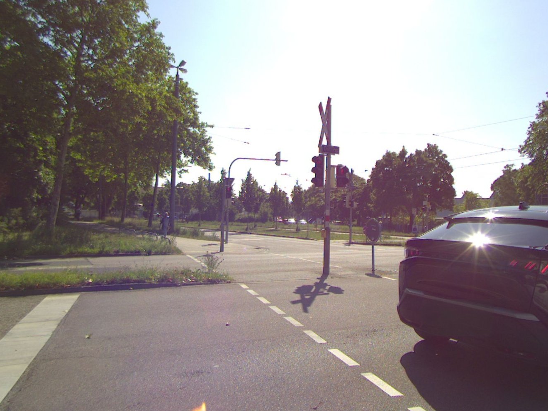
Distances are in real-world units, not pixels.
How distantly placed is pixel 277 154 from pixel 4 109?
51.9 feet

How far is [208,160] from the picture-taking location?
1434 inches

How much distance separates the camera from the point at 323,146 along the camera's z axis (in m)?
10.8

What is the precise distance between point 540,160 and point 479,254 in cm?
5523

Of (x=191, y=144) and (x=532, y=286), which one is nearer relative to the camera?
(x=532, y=286)

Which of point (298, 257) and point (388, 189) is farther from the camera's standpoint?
point (388, 189)

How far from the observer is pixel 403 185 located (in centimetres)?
6200

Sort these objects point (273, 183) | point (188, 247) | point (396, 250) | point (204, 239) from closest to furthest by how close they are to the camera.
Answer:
1. point (396, 250)
2. point (188, 247)
3. point (204, 239)
4. point (273, 183)

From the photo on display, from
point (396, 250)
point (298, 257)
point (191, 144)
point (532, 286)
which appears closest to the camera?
point (532, 286)

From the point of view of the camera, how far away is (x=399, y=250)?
3.98 meters

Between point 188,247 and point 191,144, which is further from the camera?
point 191,144

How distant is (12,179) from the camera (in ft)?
78.3

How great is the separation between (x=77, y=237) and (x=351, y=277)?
13517mm

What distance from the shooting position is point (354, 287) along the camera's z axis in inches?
330

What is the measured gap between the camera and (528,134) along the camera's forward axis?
5176 cm

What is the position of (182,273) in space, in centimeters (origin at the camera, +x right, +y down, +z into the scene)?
(-191, 136, 839)

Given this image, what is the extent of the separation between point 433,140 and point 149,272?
62.2 meters

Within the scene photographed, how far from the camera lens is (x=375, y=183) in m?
64.1

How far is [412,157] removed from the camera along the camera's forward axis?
58922mm

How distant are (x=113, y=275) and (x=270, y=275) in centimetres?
349

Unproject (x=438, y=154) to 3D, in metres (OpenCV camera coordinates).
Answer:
(24.79, -7.35, 63.06)

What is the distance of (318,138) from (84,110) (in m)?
11.2

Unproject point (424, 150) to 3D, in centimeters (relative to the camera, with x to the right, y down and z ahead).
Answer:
(2236, -785, 6231)
